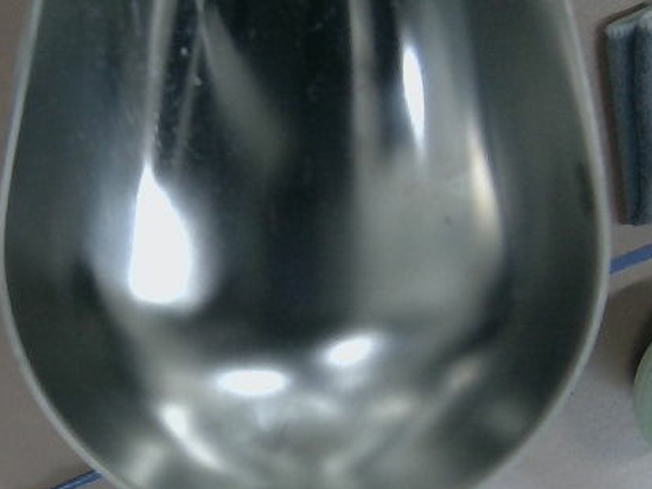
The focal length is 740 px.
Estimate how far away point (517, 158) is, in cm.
15.0
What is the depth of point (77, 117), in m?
0.15
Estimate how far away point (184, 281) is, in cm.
14.8
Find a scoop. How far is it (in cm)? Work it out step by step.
Location: (298, 233)
Edges: (15, 344), (590, 344)
Size in the image = 590 - 15 = 575 px
Actual size: about 11.1 cm
Depth = focal length * actual size / size in the image = 740 * 11.1 / 575 = 14.3 cm
